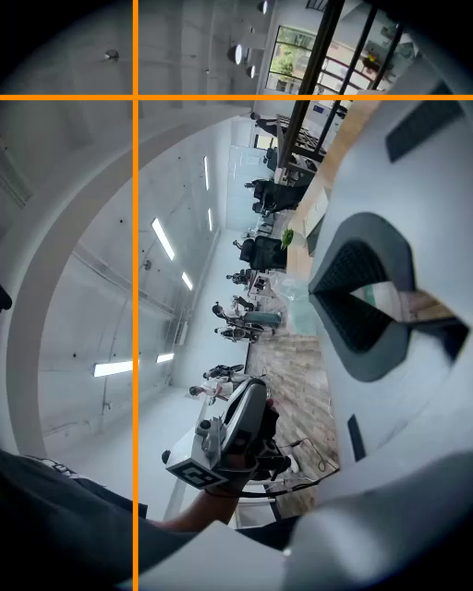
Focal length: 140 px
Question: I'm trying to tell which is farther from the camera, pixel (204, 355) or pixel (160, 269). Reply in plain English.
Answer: Pixel (204, 355) is deeper.

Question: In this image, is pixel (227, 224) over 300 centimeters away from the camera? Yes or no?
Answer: yes

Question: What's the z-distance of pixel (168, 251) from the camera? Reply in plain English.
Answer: The camera is 293 centimeters from pixel (168, 251).

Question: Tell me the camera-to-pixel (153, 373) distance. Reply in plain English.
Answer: That's 389 centimeters.

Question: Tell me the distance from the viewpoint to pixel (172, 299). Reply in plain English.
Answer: 515 centimeters or so.

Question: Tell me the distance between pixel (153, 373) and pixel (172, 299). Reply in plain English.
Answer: Roughly 277 centimeters in a straight line.

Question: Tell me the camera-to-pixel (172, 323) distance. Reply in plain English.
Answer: Pixel (172, 323) sits about 516 centimeters away.

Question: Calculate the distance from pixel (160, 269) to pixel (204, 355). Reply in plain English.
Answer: I get 366 centimeters.

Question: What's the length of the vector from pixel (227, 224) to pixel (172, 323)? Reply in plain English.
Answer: I'd say 527 centimeters.

